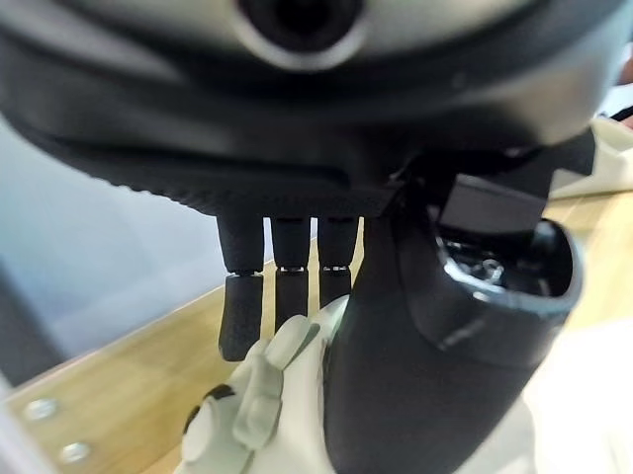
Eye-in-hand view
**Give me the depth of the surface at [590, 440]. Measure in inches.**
4 inches

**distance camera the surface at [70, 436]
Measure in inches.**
5 inches

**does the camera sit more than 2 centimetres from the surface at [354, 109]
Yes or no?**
Yes

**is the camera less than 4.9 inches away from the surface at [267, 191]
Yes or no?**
Yes

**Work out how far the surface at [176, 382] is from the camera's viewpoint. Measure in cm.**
17 centimetres

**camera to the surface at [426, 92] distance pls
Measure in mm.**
44 millimetres

